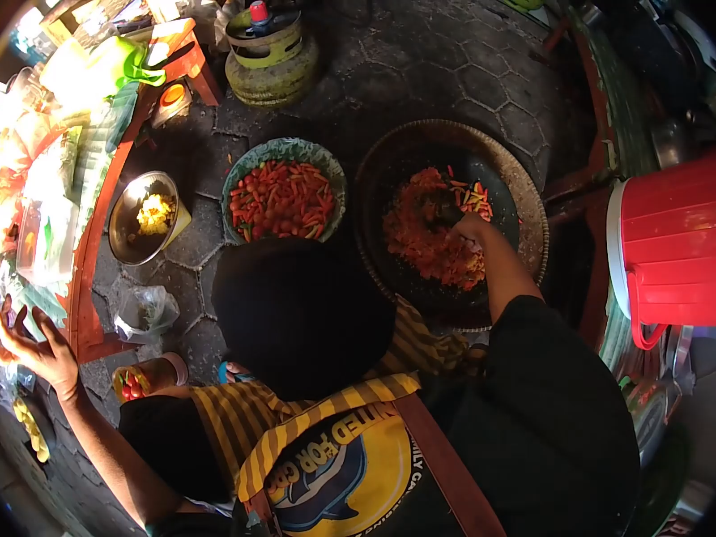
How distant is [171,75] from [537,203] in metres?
1.042

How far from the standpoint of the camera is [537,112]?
2.485 feet

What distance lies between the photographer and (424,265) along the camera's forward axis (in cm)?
62.9

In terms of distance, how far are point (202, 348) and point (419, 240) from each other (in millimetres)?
627

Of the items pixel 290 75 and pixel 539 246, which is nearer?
pixel 290 75

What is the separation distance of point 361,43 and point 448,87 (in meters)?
0.329

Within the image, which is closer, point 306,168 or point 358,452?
point 358,452

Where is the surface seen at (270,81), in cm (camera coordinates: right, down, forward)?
(-20.4, -43.8, 51.2)

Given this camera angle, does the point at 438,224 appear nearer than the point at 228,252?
No

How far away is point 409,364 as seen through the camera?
0.314 m

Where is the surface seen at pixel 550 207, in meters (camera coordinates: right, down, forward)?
(0.638, -0.202, 0.733)

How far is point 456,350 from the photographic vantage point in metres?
0.390

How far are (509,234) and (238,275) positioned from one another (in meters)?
0.643

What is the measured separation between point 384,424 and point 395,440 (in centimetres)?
1.9

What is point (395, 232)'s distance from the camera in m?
0.624

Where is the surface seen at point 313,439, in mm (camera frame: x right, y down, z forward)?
(-43, 163, 224)

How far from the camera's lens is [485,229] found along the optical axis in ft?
1.553

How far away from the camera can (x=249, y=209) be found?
58.8 cm

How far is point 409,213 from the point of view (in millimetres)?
640

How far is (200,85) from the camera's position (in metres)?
0.556

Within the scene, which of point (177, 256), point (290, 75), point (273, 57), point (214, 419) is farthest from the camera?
point (177, 256)

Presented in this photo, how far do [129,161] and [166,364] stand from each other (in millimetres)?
662

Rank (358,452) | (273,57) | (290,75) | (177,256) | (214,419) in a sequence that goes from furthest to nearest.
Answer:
(177,256)
(290,75)
(273,57)
(214,419)
(358,452)
